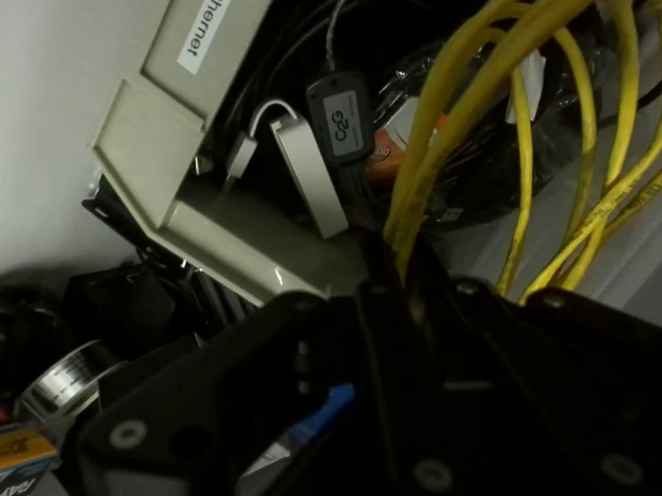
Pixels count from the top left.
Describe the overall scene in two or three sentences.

A dark gripper reaches toward an open storage bin holding cables and adapters, with loops of yellow cable hanging around it. To the left, outside the bin, there are various dark items, a round metallic object and part of a colourful box. A pale surface fills the upper left.

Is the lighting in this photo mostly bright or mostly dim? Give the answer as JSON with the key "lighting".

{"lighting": "mostly dim"}

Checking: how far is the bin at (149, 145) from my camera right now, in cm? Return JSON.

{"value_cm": 24.8}

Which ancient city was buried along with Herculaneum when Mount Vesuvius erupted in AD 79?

Pompeii

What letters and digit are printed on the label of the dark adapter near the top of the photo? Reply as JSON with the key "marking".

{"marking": "C2G"}

